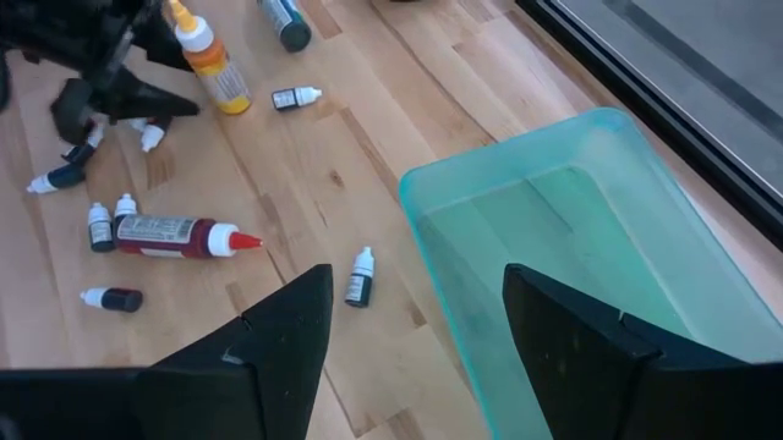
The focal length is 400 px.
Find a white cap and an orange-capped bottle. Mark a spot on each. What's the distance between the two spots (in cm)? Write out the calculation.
White cap: pixel (222, 231), depth: about 32.8 cm
Orange-capped bottle: pixel (204, 53), depth: about 34.0 cm
Offset in the image plane: about 15.5 cm
Depth offset = 34.0 - 32.8 = 1.2 cm
Total distance = sqrt(offset in the image plane^2 + depth offset^2) = sqrt(15.5^2 + 1.2^2) = 15.5 cm
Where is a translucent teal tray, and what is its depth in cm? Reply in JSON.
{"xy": [560, 201], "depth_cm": 35.0}
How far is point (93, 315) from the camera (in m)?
0.334
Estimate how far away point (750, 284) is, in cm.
31.0
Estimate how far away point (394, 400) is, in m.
0.294
